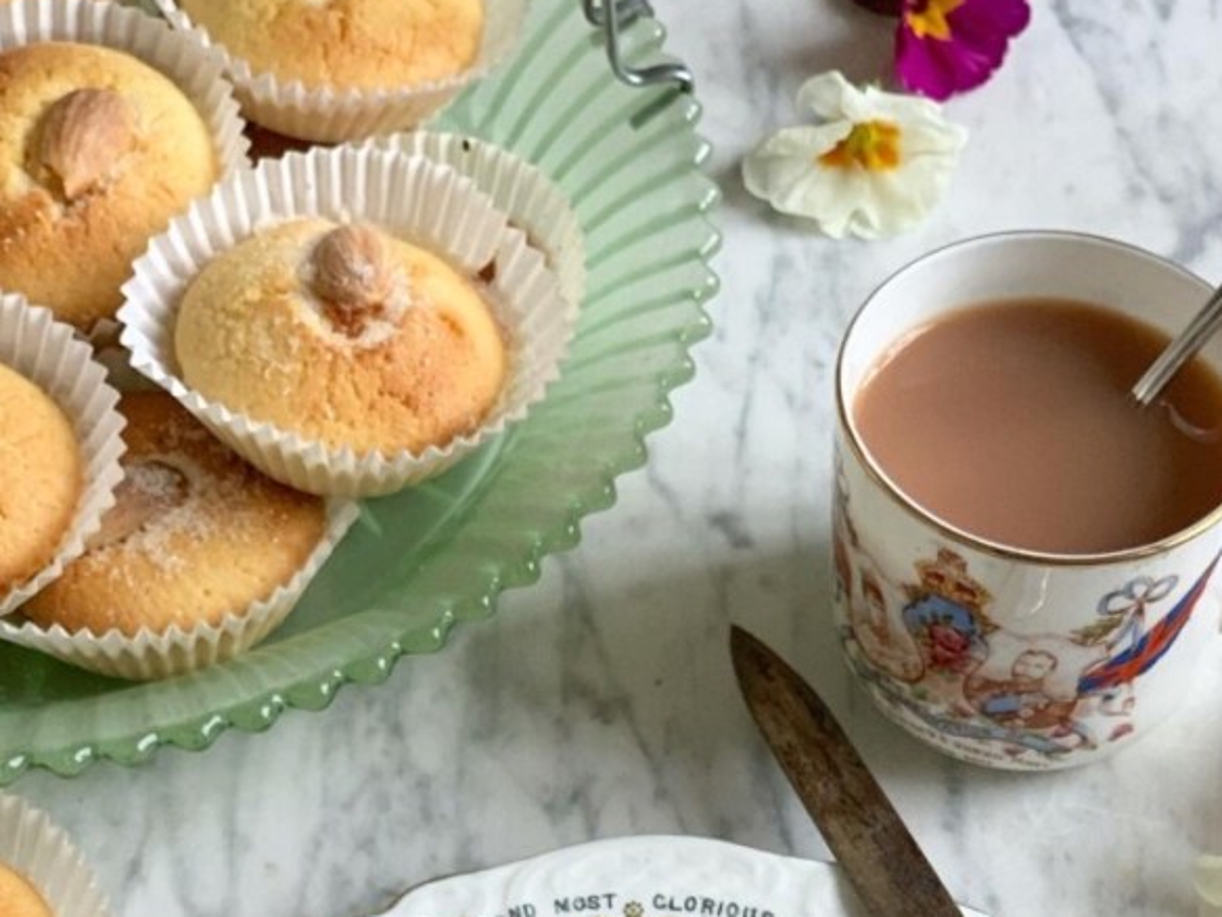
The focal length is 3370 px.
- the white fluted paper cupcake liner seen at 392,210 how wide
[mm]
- 72mm
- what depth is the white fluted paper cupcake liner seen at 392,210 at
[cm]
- 56.5cm
